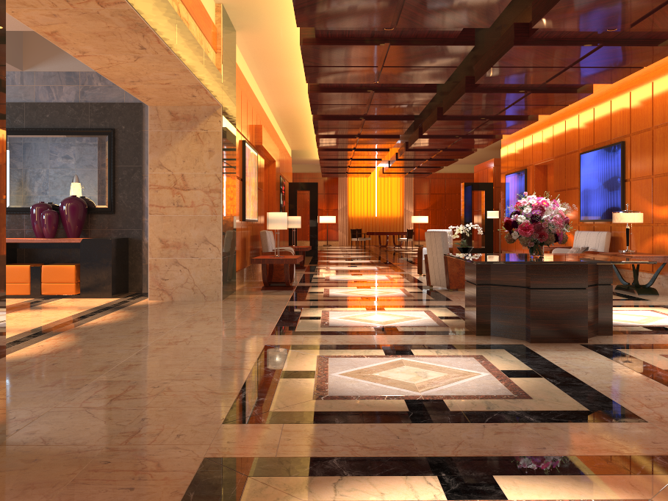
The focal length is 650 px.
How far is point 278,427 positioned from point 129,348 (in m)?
2.63

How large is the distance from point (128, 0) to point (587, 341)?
15.7ft

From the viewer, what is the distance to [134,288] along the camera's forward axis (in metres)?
10.2

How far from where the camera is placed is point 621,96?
11.8 meters

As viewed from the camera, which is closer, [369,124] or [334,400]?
[334,400]

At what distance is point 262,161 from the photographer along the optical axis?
15073 millimetres

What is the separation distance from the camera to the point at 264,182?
15429 mm

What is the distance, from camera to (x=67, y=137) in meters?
10.1

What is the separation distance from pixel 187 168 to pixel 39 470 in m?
6.64

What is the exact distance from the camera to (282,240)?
2146cm

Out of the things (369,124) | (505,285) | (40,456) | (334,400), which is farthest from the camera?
(369,124)

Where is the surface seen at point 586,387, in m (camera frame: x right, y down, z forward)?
(1.65, 0.90, 4.29)

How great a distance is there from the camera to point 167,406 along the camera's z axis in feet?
12.7

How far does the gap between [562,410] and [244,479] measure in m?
1.96

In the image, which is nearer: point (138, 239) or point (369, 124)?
point (138, 239)

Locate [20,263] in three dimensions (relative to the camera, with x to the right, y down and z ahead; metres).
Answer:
(-4.90, 0.20, 10.21)

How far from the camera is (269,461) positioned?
2968 millimetres

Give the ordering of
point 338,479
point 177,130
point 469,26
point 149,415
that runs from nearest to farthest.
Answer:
point 338,479 → point 149,415 → point 469,26 → point 177,130

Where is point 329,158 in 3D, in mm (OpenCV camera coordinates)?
(-147, -3068, 21548)

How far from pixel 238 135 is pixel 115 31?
217 inches

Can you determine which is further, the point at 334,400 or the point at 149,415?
the point at 334,400

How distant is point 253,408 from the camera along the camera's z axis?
3826mm

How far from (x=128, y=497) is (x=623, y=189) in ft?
36.6
